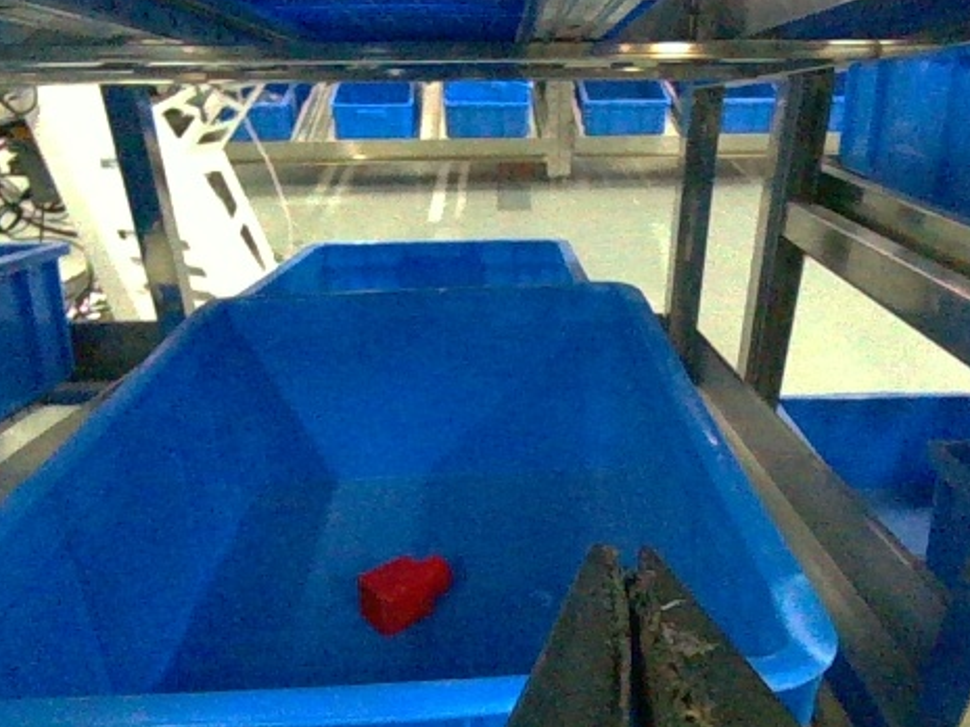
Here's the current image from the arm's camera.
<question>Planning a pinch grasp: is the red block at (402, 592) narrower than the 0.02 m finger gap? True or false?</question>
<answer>False</answer>
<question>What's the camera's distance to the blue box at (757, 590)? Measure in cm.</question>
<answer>31.5 cm, roughly.</answer>
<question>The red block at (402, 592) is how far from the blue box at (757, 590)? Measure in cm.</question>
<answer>The distance is about 27.3 cm.</answer>
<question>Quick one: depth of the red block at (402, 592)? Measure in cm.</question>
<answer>It's roughly 52.6 cm from the lens.</answer>
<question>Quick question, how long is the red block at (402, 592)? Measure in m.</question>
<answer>Somewhere around 0.064 m.</answer>
